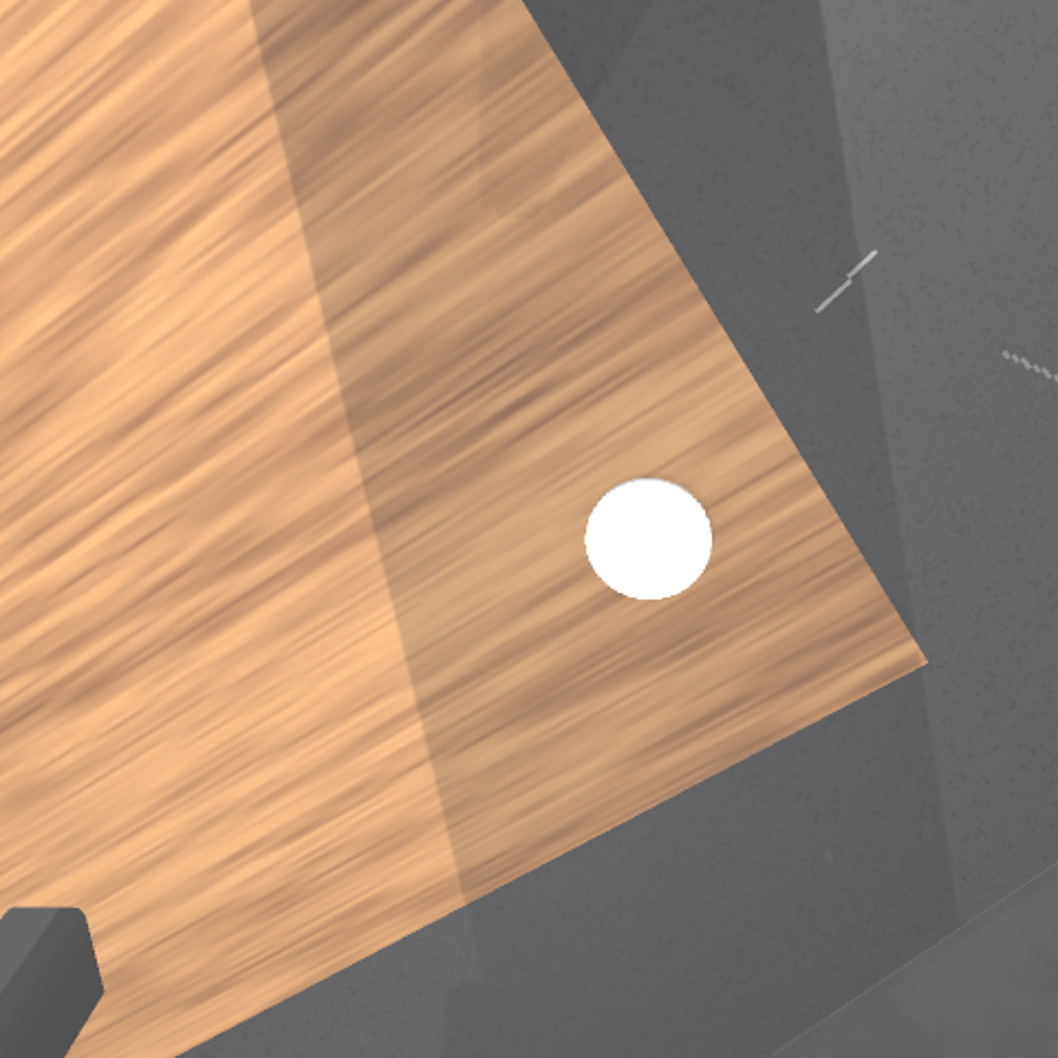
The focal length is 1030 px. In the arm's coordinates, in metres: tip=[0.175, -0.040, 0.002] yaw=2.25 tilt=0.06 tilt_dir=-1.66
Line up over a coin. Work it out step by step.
Coin: at (649, 538)
Where the gripper would land: (664, 537)
Gap right in the picture ≈ -0.003 m
Gap up in the picture ≈ 0.000 m
Picture right, in the arm's axes = (cos(yaw), sin(yaw)) = (cos(2.25), sin(2.25)) = (-0.628, 0.778)
Picture up, in the arm's axes = (-sin(yaw), cos(yaw)) = (-0.778, -0.628)
Move = gap right × picture right + gap up × picture up = -0.003 × (-0.628, 0.778) + 0.000 × (-0.778, -0.628) = (0.002, -0.002) m
Goal = tip + move = (0.175, -0.040) + (0.002, -0.002) = (0.177, -0.042) m
Distance to move = √(0.002² + (-0.002)²) = 0.003 m
Lined up already (within 0.02 m)? 0.003 < 0.02, so yes
